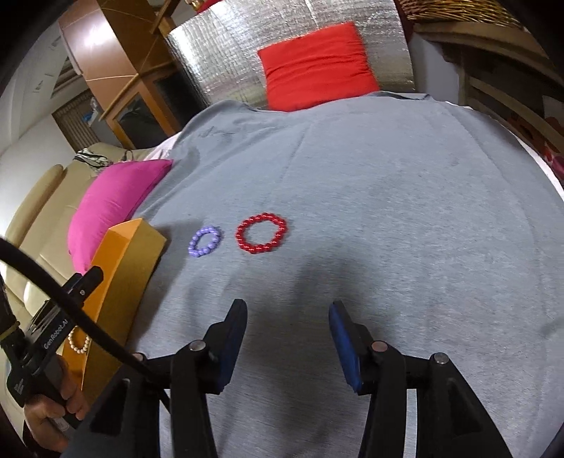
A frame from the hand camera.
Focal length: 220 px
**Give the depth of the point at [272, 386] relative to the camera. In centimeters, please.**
That's 14.7cm.

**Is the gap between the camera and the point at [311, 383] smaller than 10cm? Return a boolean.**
False

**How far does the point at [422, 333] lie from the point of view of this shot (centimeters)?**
The depth is 13.1cm.

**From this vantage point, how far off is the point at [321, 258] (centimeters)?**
20.5cm, roughly.

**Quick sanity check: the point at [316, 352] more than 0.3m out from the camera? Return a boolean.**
False

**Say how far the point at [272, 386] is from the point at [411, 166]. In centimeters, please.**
~29.3cm

